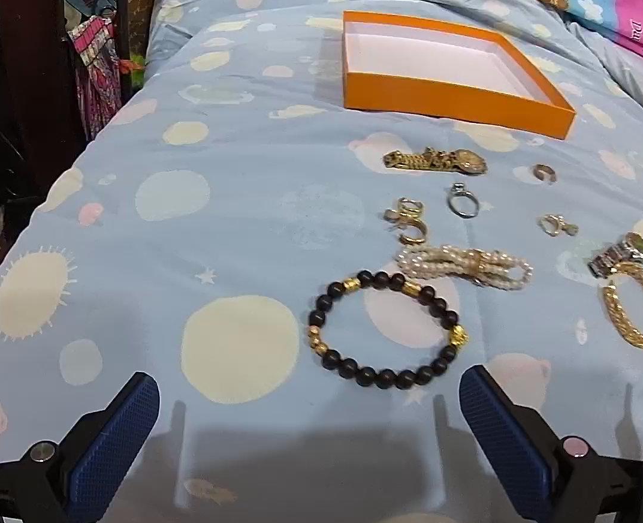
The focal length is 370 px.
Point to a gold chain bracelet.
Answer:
(636, 303)

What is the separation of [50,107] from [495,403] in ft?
2.24

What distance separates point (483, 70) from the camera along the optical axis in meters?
0.35

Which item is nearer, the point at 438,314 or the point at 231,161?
the point at 438,314

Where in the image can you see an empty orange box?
[450,98]

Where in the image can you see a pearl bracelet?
[465,264]

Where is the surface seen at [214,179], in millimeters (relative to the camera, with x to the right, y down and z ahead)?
(-67, -52, 221)

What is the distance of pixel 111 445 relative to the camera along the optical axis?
7.3 centimetres

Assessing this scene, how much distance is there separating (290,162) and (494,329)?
0.16 metres

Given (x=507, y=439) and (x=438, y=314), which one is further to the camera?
(x=438, y=314)

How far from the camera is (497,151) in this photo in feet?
0.80

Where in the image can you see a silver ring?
(462, 201)

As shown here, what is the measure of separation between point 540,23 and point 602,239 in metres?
0.49

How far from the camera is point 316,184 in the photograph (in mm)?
219

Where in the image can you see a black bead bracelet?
(384, 330)

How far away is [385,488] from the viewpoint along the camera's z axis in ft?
0.39

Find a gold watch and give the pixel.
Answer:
[435,161]

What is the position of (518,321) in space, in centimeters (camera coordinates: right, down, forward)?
(9.8, 2.9, 16.2)

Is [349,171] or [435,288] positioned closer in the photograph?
[435,288]

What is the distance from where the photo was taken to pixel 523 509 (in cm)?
6.3

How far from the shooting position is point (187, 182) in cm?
21.9

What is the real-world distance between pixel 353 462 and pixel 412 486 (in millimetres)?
25

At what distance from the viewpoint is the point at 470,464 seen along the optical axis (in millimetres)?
123
